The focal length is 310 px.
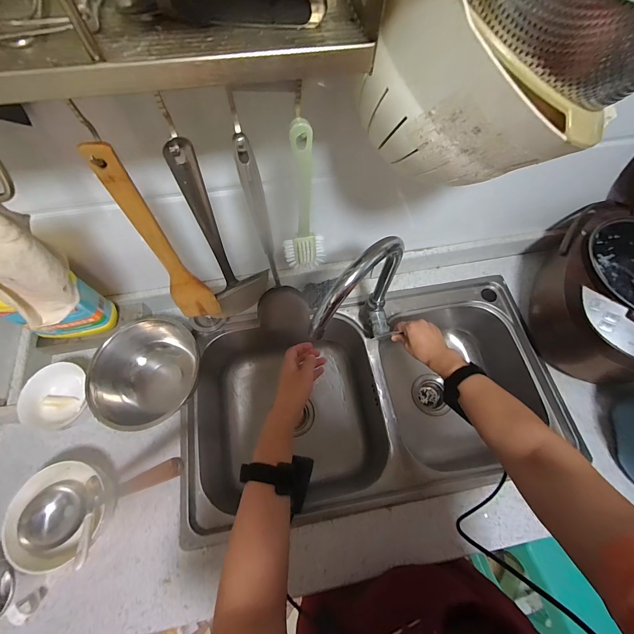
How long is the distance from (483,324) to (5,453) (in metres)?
1.046

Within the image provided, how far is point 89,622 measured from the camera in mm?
489

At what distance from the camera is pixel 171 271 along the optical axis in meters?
0.412

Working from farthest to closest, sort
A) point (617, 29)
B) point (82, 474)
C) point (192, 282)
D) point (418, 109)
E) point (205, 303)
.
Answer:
1. point (82, 474)
2. point (205, 303)
3. point (192, 282)
4. point (418, 109)
5. point (617, 29)

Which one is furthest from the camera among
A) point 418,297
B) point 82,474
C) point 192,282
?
point 418,297

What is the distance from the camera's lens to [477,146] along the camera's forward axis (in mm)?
234

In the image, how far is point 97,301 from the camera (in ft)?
1.893

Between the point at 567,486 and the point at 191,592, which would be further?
the point at 191,592

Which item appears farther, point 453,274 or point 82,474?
point 453,274

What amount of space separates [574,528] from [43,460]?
2.622 ft

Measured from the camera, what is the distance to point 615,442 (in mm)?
594

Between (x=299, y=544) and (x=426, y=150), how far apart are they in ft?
2.000

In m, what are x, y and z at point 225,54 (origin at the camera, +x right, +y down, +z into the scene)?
(-0.066, -0.188, 0.223)

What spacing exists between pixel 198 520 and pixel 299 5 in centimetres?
69.9

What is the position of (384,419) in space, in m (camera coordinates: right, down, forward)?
(0.139, 0.211, 0.645)

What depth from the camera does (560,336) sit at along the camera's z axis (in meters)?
0.610

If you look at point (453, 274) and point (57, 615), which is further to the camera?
point (453, 274)

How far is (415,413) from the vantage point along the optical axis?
0.816m

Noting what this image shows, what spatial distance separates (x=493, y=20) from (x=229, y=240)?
49.3 centimetres

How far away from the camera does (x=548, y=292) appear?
62.3 cm

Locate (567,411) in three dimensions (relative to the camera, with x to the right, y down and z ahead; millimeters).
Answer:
(504, 190, 626)

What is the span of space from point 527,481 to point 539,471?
2.0cm

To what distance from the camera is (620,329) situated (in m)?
0.516
